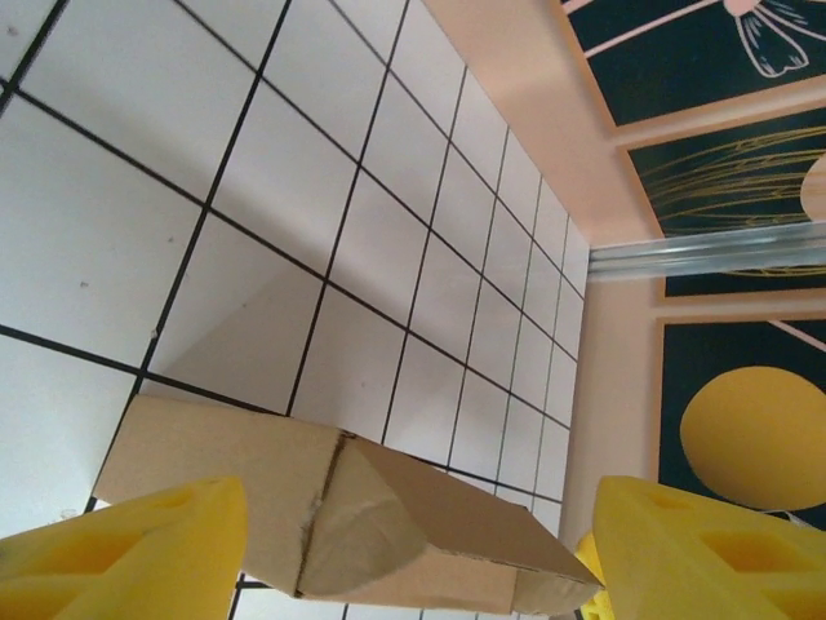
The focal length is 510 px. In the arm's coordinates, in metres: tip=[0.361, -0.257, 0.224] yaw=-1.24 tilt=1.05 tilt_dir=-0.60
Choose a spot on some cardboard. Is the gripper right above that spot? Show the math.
Cardboard: pixel (356, 522)
Going straight down, the gripper lands at: (10, 414)
Error right in the image: about 0.038 m
Error up in the image: about -0.022 m
Image right, in the arm's axes = (cos(yaw), sin(yaw)) = (cos(-1.24), sin(-1.24)) = (0.325, -0.946)
Image up, in the arm's axes = (-sin(yaw), cos(yaw)) = (0.946, 0.325)
Move = error right * image right + error up * image up = 0.038 * (0.325, -0.946) + (-0.022) * (0.946, 0.325) = (-0.008, -0.043) m
New position = tip + move = (0.361, -0.257) + (-0.008, -0.043) = (0.353, -0.300) m
Length of the move = sqrt((-0.008)^2 + (-0.043)^2) = 0.044 m
Lined up (within 0.02 m)? 0.044 >= 0.02, so no
